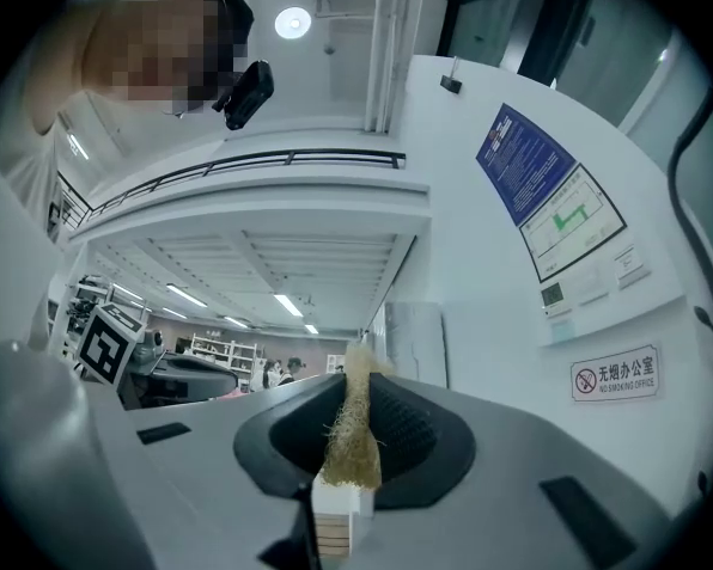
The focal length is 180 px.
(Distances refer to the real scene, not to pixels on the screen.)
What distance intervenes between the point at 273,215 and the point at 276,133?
2473mm

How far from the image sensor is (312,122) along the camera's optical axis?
2.424 m

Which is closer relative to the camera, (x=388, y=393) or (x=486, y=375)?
(x=388, y=393)

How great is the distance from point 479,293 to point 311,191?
1.362 m

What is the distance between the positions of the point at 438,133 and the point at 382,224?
853mm

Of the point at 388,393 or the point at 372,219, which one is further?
the point at 372,219

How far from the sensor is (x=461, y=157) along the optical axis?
833 millimetres

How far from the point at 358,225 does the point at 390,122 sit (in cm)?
242.4

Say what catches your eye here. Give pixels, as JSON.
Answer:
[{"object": "blue-headed poster", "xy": [554, 208]}]

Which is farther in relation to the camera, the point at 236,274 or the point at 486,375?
the point at 236,274

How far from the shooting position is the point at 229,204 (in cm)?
128.0

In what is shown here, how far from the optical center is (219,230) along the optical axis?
56.30 inches

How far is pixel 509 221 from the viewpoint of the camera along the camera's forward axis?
531mm

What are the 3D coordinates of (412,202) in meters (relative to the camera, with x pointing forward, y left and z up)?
(1.353, -0.447, 0.667)

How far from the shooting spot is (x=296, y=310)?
3.337m

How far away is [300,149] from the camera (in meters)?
1.916

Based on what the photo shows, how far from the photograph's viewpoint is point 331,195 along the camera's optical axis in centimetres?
133.9

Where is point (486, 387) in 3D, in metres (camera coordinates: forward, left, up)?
(0.601, -0.544, -0.431)
